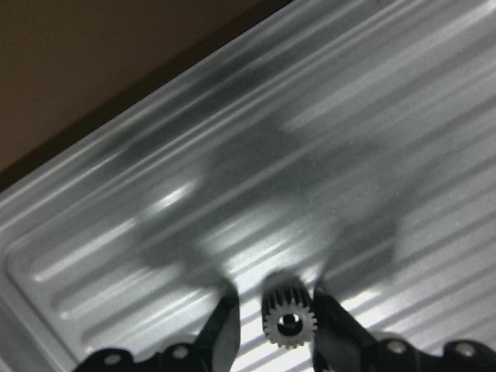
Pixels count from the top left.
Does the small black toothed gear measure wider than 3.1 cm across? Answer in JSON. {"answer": false}
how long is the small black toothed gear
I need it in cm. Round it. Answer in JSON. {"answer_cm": 3}
